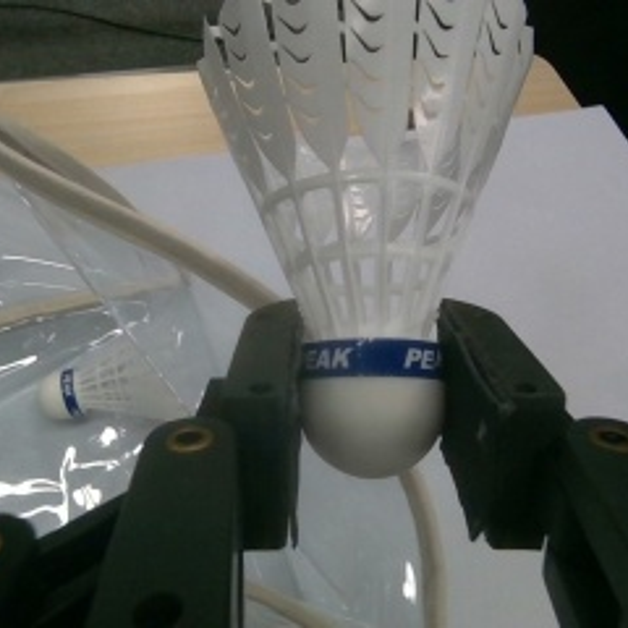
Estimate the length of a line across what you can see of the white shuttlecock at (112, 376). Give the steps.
True size ≈ 4.3 cm
Edges: (112, 341), (112, 412)
Size in pixels = 412 - 341 = 71 px
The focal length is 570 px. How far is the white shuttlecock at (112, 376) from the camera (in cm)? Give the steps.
Distance = focal length × true size / size in pixels = 570 × 4.3 / 71 = 34.5 cm
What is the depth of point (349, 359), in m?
0.091
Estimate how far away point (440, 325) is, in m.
0.102
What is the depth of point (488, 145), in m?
0.093
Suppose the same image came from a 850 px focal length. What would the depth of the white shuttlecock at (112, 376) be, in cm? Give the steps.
Distance = focal length × true size / size in pixels = 850 × 4.3 / 71 = 51.5 cm
